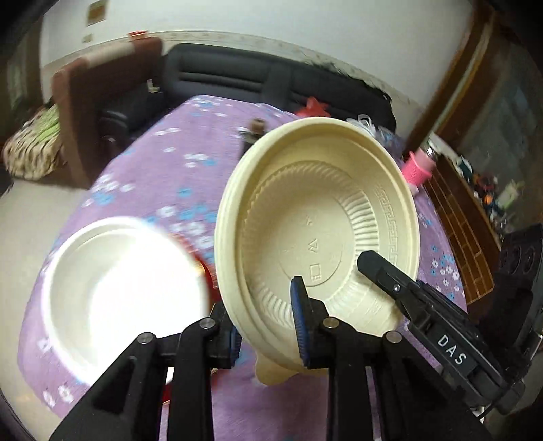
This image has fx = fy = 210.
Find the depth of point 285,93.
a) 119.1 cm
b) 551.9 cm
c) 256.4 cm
a) 119.1 cm
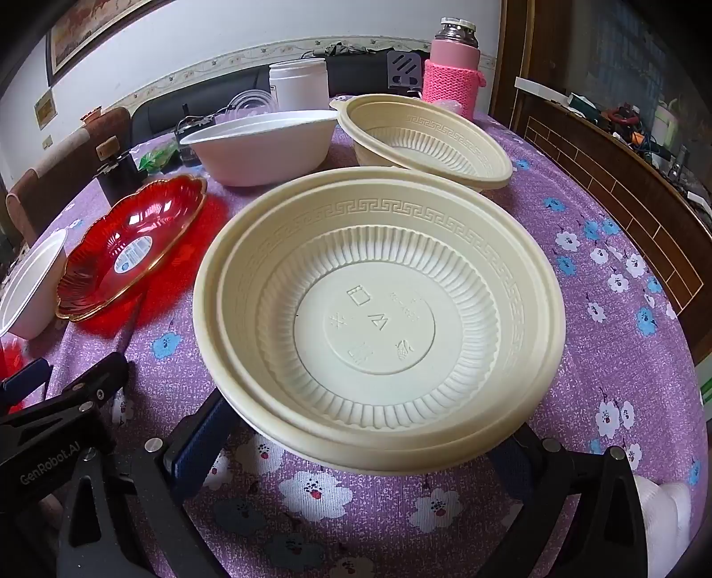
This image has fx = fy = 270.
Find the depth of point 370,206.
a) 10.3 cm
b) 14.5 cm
b) 14.5 cm
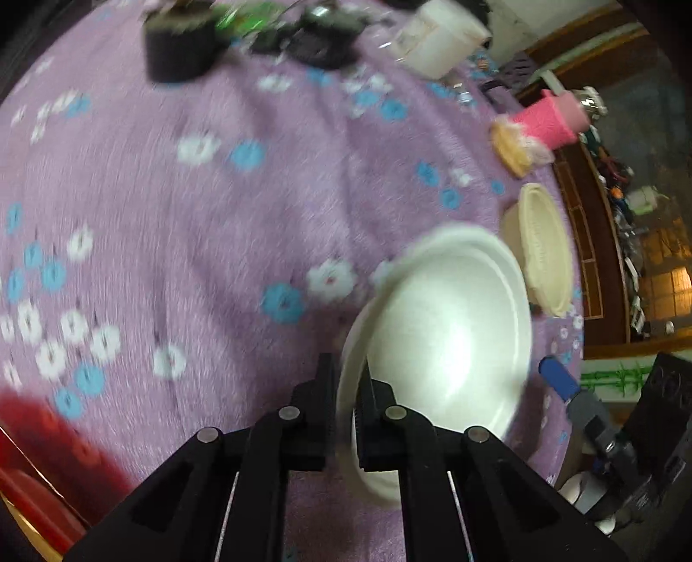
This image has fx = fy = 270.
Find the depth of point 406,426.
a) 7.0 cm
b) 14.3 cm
a) 7.0 cm
